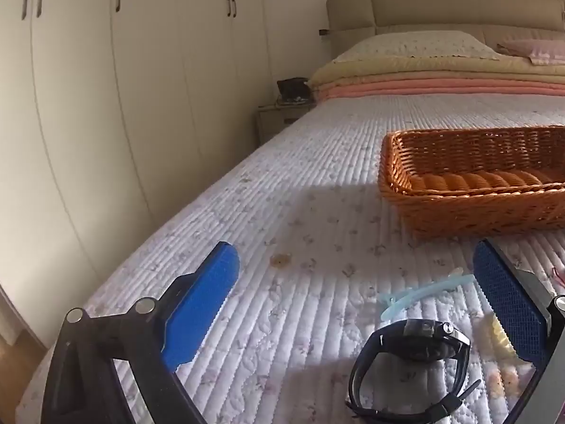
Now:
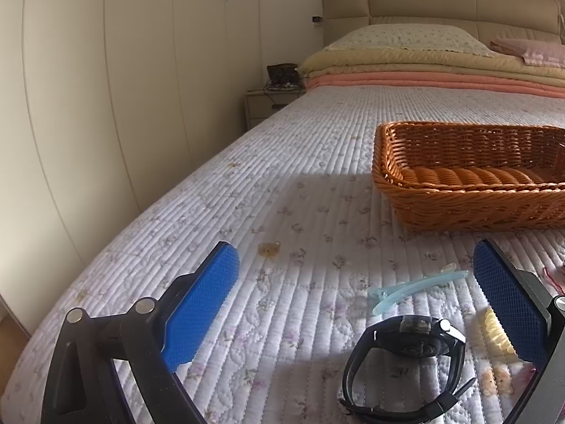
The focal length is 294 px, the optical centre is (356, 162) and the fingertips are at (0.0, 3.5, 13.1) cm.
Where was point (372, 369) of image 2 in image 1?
[381, 373]
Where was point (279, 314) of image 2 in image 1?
[290, 322]
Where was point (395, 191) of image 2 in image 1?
[400, 199]
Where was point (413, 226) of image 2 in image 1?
[422, 233]
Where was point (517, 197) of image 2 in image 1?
[523, 199]
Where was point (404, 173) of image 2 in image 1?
[413, 181]
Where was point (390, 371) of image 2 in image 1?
[398, 375]
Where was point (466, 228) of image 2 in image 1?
[475, 233]
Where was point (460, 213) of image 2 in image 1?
[467, 217]
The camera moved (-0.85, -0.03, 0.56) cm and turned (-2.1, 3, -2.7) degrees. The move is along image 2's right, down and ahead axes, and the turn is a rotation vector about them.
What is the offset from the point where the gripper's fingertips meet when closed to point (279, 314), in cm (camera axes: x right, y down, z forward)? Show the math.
Same point in image 1: (290, 322)
Lens distortion: significant, but it mostly cancels in the depth
Without the rotation = (290, 322) rotated by (2.1, -3, 2.7) degrees = (268, 307)
Disparity in x = 268 - 279 = -11 px
Pixels from centre = 268 - 356 = -88 px
Depth = (focal length · move right - pixels from centre · move ahead) / disparity = (294 · (-0.85) - (-88) · 0.56) / (-11) = (-249.9 - (-49.28)) / (-11) = -200.62 / (-11) = 18.2 cm
Right of the camera ≈ -5.5 cm
Down from the camera ≈ 10.7 cm
From the fingertips = (right, down, depth) - fingertips = (-5.5, 10.7, 18.2) - (0.0, 3.5, 13.1) = (-5.5, 7.2, 5.1) cm
Between the fingers? no
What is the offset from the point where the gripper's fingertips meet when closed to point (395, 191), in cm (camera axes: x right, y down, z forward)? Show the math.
Same point in image 1: (400, 199)
Lens distortion: small
Without the rotation = (400, 199) rotated by (2.1, -3, 2.7) degrees = (383, 190)
Disparity in x = 383 - 395 = -12 px
Pixels from centre = 383 - 356 = 27 px
Depth = (focal length · move right - pixels from centre · move ahead) / disparity = (294 · (-0.85) - 27 · 0.56) / (-12) = (-249.9 - 15.12) / (-12) = -265.02 / (-12) = 22.1 cm
Right of the camera = (x - centre x) · depth / focal length = (395 - 356) · 22.1 / 294 = 2.9 cm
Down from the camera = (y - centre y) · depth / focal length = (191 - 162) · 22.1 / 294 = 2.2 cm
From the fingertips = (right, down, depth) - fingertips = (2.9, 2.2, 22.1) - (0.0, 3.5, 13.1) = (2.9, -1.3, 9.0) cm
Between the fingers? no
